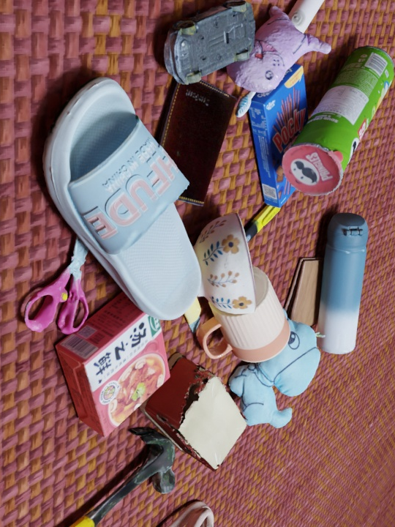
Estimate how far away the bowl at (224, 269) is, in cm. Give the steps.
Opposite edges: (215, 218), (236, 314)
Actual span across the line of sight ~ 10.9 cm
Span in pixels = sqrt((236 - 215)**2 + (314 - 218)**2) = 98 px
Focal length ~ 670 px
Depth = focal length * actual span / span in pixels = 670 * 10.9 / 98 = 74.5 cm
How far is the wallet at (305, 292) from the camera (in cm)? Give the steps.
Opposite edges: (306, 257), (300, 322)
Actual span across the line of sight ~ 10.1 cm
Span in pixels = sqrt((306 - 300)**2 + (322 - 257)**2) = 65 px
Depth = focal length * actual span / span in pixels = 670 * 10.1 / 65 = 104.1 cm
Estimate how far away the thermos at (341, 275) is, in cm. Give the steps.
Opposite edges: (349, 212), (333, 354)
Actual span across the line of sight ~ 22.1 cm
Span in pixels = sqrt((349 - 333)**2 + (354 - 212)**2) = 143 px
Depth = focal length * actual span / span in pixels = 670 * 22.1 / 143 = 103.5 cm
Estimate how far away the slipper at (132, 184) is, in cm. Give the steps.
Opposite edges: (63, 110), (195, 301)
Actual span across the line of sight ~ 20.4 cm
Span in pixels = sqrt((195 - 63)**2 + (301 - 110)**2) = 232 px
Depth = focal length * actual span / span in pixels = 670 * 20.4 / 232 = 58.9 cm
